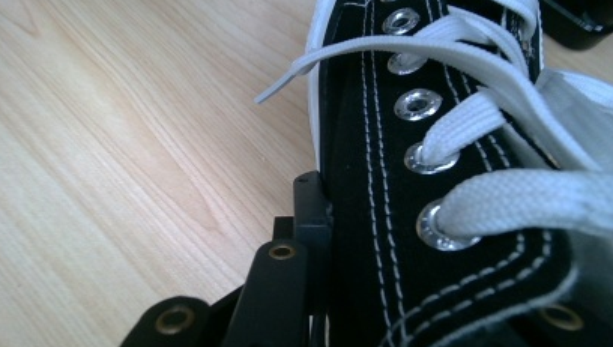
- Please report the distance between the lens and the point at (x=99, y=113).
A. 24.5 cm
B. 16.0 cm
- B
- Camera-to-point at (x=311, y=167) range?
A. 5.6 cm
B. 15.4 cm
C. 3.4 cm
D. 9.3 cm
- B
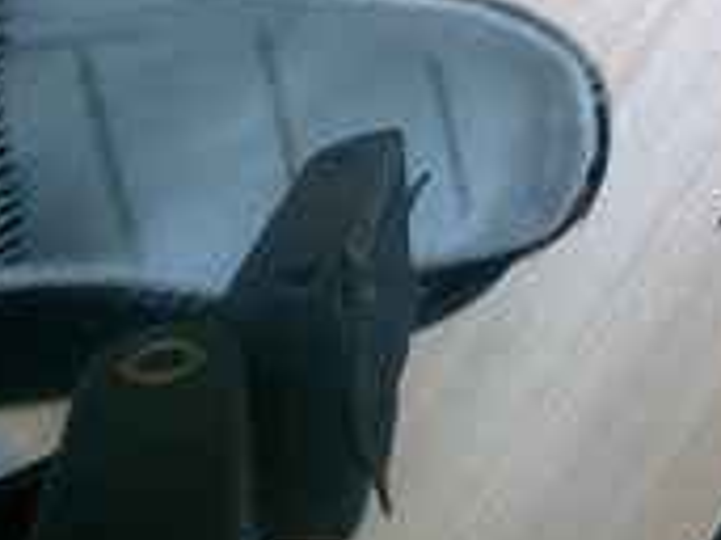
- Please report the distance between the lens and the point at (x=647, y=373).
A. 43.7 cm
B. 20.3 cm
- B
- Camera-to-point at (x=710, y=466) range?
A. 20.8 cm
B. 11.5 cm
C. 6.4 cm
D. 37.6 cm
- A
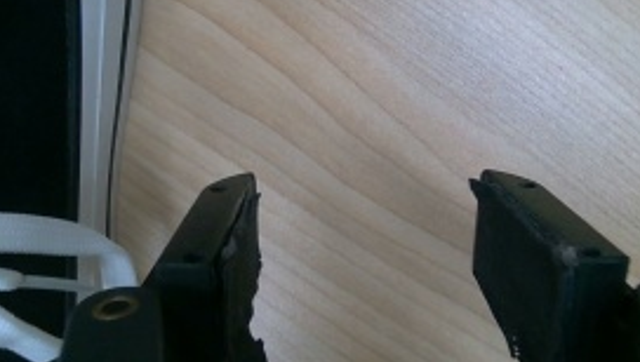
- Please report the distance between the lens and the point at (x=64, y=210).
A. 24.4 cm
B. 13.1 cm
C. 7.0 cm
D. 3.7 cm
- B
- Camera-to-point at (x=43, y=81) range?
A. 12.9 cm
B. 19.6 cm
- A
